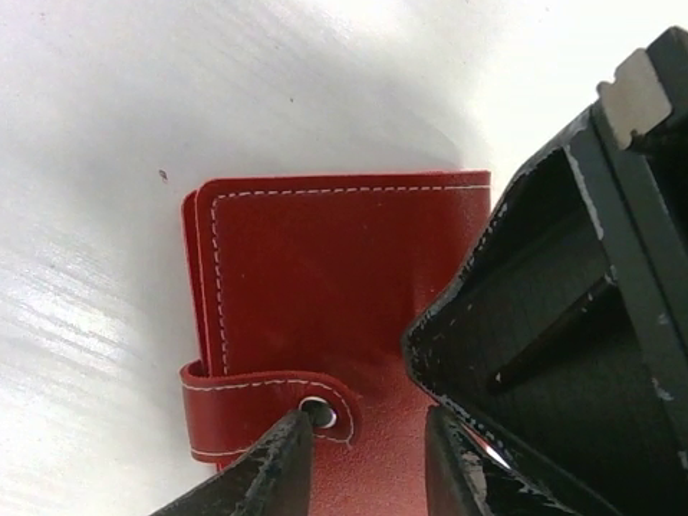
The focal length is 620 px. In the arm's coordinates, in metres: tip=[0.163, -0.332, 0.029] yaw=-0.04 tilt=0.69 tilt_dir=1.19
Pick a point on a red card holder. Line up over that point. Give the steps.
Red card holder: at (325, 255)
Spot straight below the gripper: (363, 416)
Offset right in the picture ≈ -0.008 m
Offset up in the picture ≈ 0.039 m
Picture right, in the arm's axes = (cos(yaw), sin(yaw)) = (cos(-0.04), sin(-0.04)) = (0.999, -0.040)
Picture up, in the arm's axes = (-sin(yaw), cos(yaw)) = (0.040, 0.999)
Move = offset right × picture right + offset up × picture up = -0.008 × (0.999, -0.040) + 0.039 × (0.040, 0.999) = (-0.006, 0.039) m
Target = tip + move = (0.163, -0.332) + (-0.006, 0.039) = (0.157, -0.293) m
Distance to move = √((-0.006)² + 0.039²) = 0.039 m
Already lined up (within 0.02 m)? 0.039 ≥ 0.02, so no
